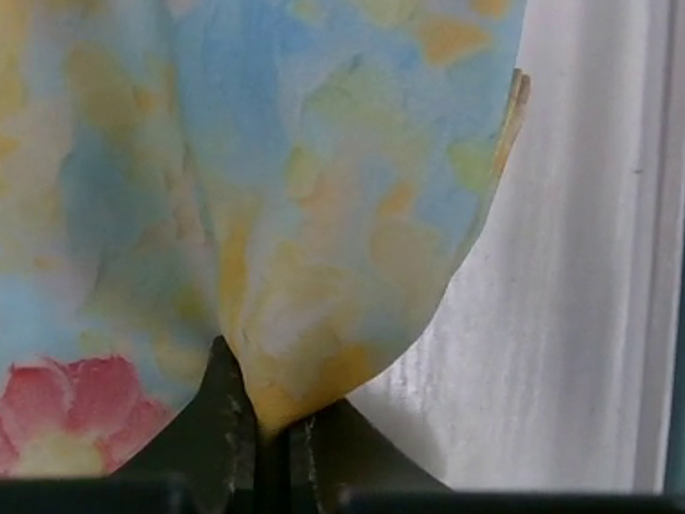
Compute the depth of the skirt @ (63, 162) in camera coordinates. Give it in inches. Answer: The camera is 5.3 inches from the skirt @ (63, 162).
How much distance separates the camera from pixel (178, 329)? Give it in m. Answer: Maybe 0.144 meters.
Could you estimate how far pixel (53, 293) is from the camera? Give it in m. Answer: Looks like 0.139 meters.
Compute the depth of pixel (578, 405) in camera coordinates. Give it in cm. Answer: Pixel (578, 405) sits about 18.0 centimeters away.
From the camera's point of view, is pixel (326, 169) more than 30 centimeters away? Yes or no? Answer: no
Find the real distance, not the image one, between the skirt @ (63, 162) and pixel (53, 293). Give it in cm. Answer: Straight line: 2.7 centimeters.
